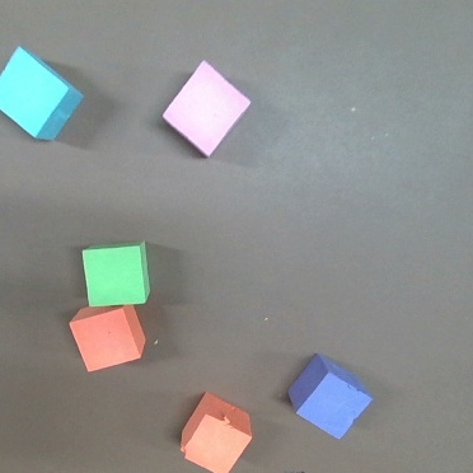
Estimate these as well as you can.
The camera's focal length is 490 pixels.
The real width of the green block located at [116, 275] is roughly 6.3 centimeters.
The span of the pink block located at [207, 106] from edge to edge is 5.7 centimeters.
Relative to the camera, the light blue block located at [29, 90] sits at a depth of 46.5 centimeters.
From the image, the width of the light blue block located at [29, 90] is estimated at 7.3 centimeters.
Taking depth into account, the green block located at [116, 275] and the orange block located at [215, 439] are 21.2 centimeters apart.
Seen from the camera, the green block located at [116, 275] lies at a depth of 50.5 centimeters.
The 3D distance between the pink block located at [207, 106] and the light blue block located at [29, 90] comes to 17.0 centimeters.
